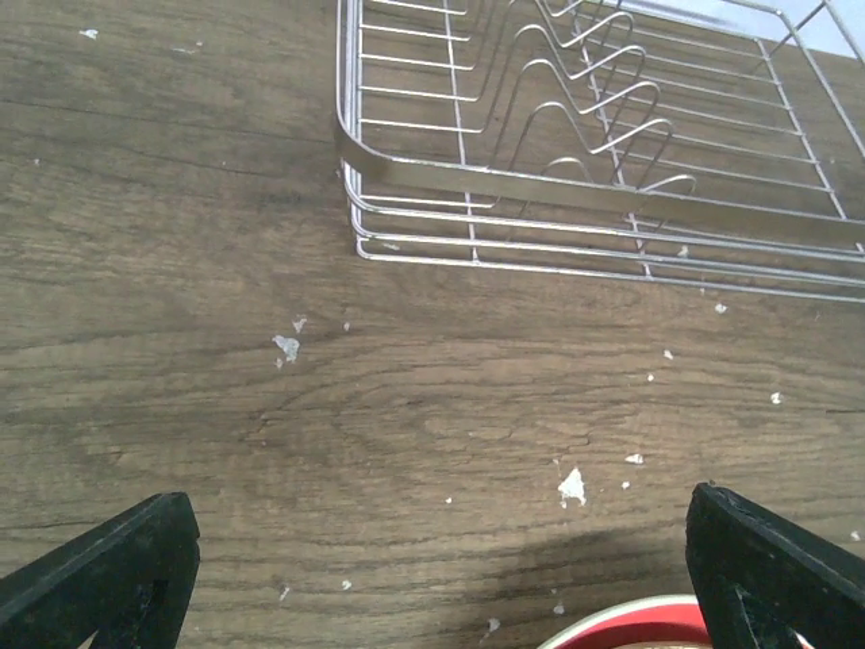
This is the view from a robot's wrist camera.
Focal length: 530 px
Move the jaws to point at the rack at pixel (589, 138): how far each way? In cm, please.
right: 11.5 cm and up: 3.4 cm

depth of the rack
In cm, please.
40.2 cm

